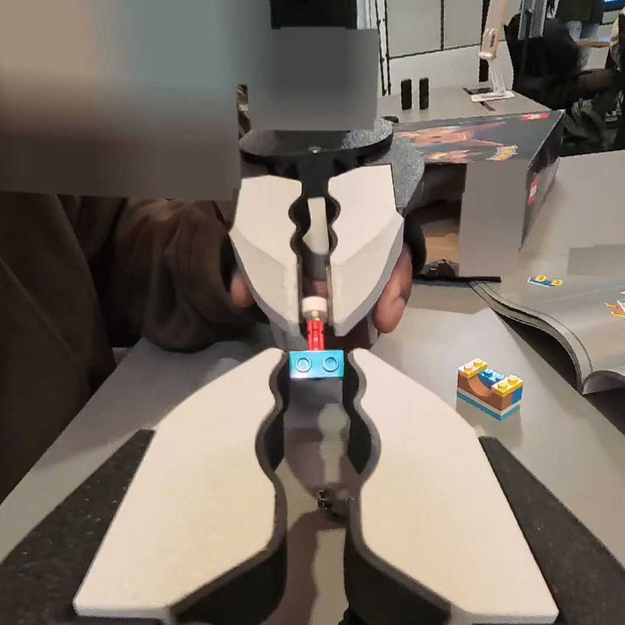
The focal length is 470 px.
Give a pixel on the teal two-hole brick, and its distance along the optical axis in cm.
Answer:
(316, 364), 13.8 cm

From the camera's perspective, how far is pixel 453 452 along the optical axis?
0.287 ft

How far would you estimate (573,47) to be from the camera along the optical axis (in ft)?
11.680

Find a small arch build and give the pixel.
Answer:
(489,388)

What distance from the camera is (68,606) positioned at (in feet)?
0.189

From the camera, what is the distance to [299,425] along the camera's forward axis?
27.1 cm

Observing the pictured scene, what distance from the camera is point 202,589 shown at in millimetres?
60

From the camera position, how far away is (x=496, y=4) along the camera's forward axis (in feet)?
6.680

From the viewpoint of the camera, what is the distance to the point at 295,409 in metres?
0.286

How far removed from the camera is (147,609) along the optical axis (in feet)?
0.188
